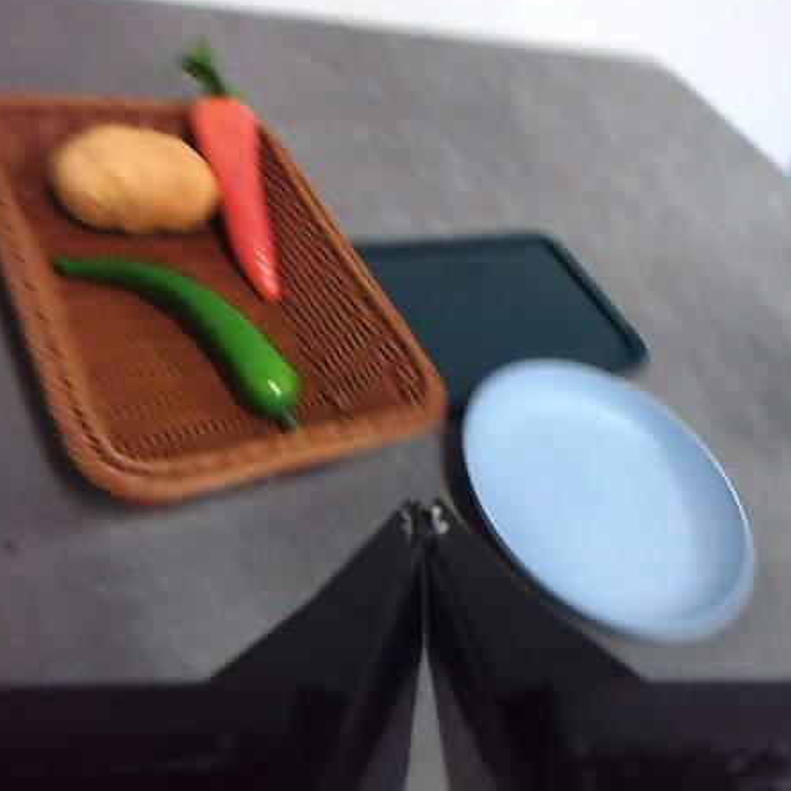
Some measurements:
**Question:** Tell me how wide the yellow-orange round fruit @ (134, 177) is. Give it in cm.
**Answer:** The yellow-orange round fruit @ (134, 177) is roughly 6.3 centimeters across.

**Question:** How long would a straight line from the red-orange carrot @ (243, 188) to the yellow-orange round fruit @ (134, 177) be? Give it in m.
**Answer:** The yellow-orange round fruit @ (134, 177) lies at a distance from the red-orange carrot @ (243, 188) of about 0.068 meters.

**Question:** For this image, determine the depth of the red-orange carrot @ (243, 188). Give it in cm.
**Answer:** From the viewpoint of this photo, the red-orange carrot @ (243, 188) is 51.1 centimeters away.

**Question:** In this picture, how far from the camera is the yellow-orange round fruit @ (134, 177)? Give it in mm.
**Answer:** The estimated depth of the yellow-orange round fruit @ (134, 177) from the camera is 470 millimeters.

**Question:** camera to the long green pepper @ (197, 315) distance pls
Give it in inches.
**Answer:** In camera coordinates, the long green pepper @ (197, 315) has a depth of 17.7 inches.

